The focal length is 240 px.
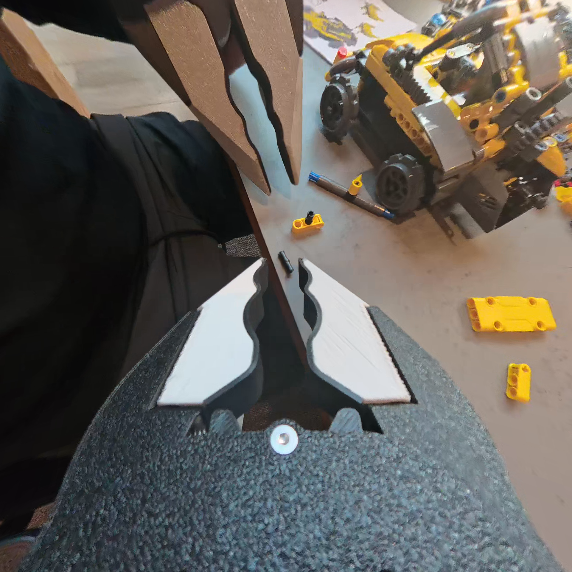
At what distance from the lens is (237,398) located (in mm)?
68

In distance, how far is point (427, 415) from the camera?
6.0 cm

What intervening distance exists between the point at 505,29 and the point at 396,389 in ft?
0.620

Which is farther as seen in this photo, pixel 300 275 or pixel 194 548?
pixel 300 275

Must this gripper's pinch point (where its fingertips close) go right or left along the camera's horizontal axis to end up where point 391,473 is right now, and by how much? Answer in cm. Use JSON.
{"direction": "right", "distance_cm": 2.1}

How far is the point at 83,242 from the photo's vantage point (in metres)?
0.177

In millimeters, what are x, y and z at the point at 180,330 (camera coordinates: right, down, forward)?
(-37, 16, 85)

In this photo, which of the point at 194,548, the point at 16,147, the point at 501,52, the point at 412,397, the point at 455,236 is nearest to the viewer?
the point at 194,548

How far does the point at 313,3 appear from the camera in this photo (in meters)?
0.254

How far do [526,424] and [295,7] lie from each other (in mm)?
272

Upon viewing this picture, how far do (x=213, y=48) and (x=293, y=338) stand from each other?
166 mm

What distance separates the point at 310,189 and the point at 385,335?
0.140 metres

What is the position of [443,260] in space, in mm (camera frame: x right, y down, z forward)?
(119, -19, 181)

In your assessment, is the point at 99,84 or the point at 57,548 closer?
the point at 57,548

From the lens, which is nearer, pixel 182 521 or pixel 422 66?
pixel 182 521

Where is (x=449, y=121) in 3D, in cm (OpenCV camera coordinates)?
(9.4, -9.4, 13.8)

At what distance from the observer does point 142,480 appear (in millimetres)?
45

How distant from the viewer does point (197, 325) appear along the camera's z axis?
0.087 metres

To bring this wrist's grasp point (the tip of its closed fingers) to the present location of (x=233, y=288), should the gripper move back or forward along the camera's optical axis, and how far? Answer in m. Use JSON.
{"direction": "back", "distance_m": 0.045}

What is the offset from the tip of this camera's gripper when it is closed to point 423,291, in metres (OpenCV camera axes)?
(0.099, 0.018, 0.019)

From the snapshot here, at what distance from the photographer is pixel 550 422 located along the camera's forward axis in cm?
15.2

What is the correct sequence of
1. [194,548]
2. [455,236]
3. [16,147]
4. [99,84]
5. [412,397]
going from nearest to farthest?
[194,548] → [412,397] → [16,147] → [455,236] → [99,84]

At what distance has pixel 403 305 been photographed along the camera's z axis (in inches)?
6.57

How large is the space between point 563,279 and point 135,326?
364 millimetres

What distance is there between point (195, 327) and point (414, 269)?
6.20 inches

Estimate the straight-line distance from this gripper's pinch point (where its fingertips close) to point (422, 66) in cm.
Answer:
16.2

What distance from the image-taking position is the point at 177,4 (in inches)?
4.48
